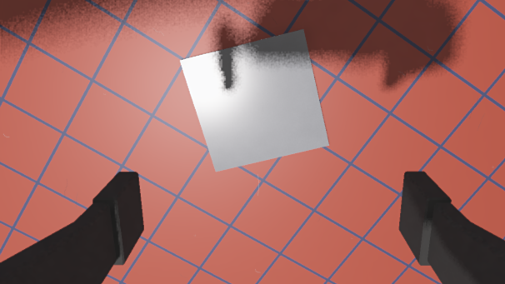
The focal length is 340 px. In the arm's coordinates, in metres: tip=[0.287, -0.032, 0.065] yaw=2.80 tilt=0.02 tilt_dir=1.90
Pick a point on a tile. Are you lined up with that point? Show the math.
Tile: pixel (257, 100)
Spot straight below the gripper: (268, 108)
Offset right in the picture ≈ -0.008 m
Offset up in the picture ≈ 0.006 m
Picture right, in the arm's axes = (cos(yaw), sin(yaw)) = (cos(2.80), sin(2.80)) = (-0.942, 0.335)
Picture up, in the arm's axes = (-sin(yaw), cos(yaw)) = (-0.335, -0.942)
Move = offset right · picture right + offset up · picture up = -0.008 · (-0.942, 0.335) + 0.006 · (-0.335, -0.942) = (0.006, -0.008) m
Target = tip + move = (0.287, -0.032) + (0.006, -0.008) = (0.293, -0.040) m
Distance to move = √(0.006² + (-0.008)²) = 0.010 m
Lined up (within 0.02 m)? 0.010 < 0.02, so yes
